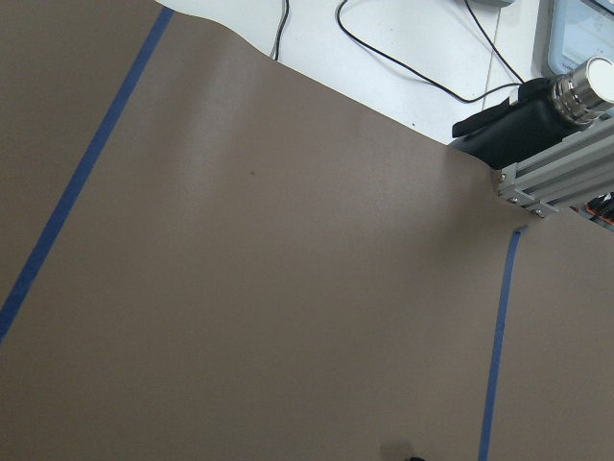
(1) Could you estimate how far the point at [310, 270] is from the camera?
Solution: roughly 381 mm
(2) Could you estimate how far the aluminium post at [556, 163] is from the camera?
Solution: roughly 410 mm
(3) Could you estimate how far the point at [333, 374] is from the camera?
Solution: roughly 362 mm
(4) Could you estimate how far the point at [126, 430] is from the camera?
Solution: roughly 307 mm
(5) Could you estimate how far the point at [399, 391] is from the camera?
Solution: roughly 378 mm
